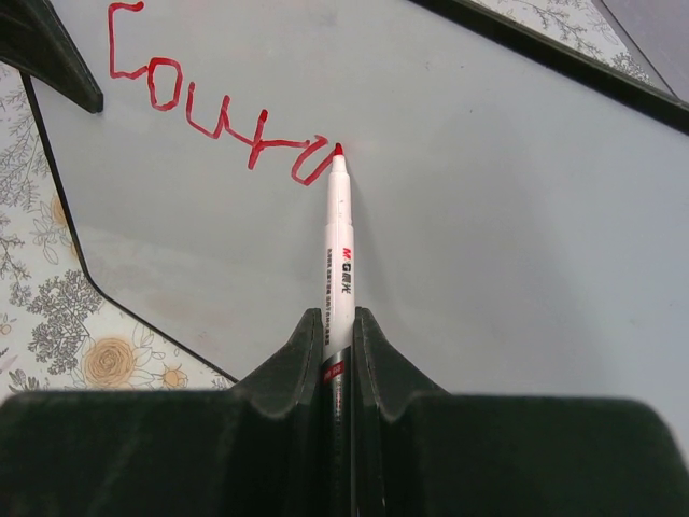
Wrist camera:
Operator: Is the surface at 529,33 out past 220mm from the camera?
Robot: no
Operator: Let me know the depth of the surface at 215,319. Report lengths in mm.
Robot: 275mm
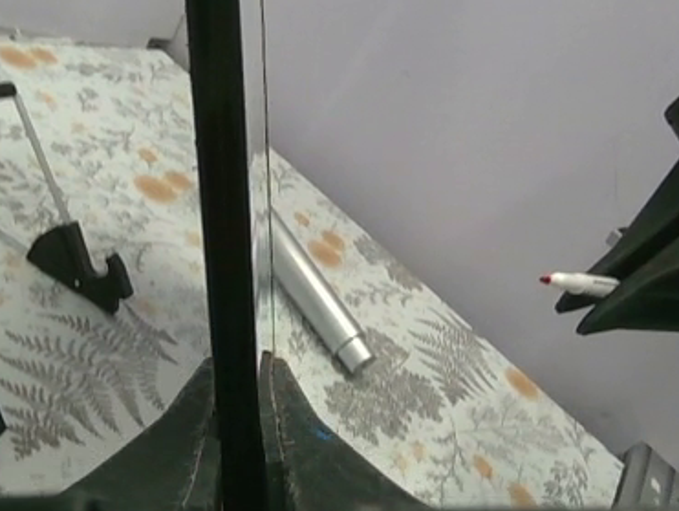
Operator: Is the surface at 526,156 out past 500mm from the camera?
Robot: yes
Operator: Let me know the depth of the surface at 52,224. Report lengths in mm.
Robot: 501mm
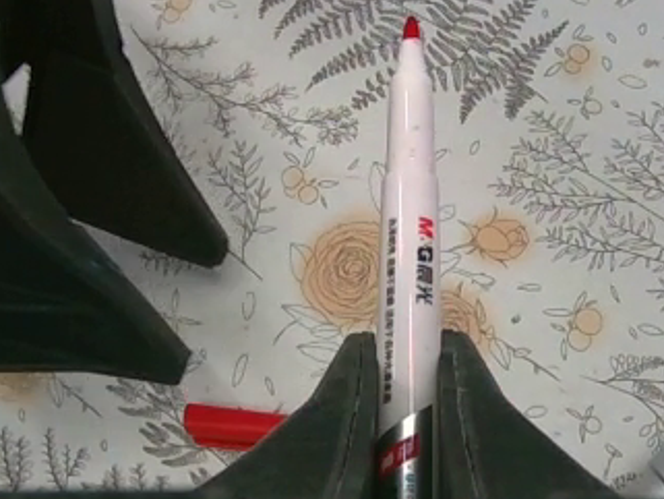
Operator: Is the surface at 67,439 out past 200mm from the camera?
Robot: yes
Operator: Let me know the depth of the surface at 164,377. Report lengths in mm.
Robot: 251mm
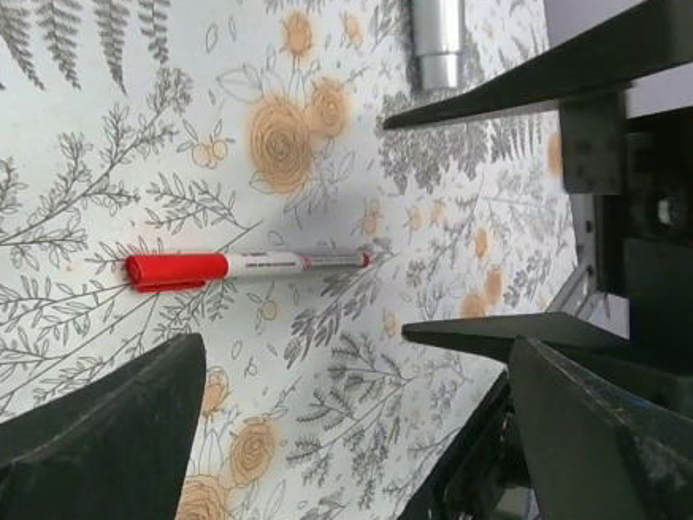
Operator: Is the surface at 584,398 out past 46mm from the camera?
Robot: yes
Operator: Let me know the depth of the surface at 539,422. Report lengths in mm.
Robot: 128mm
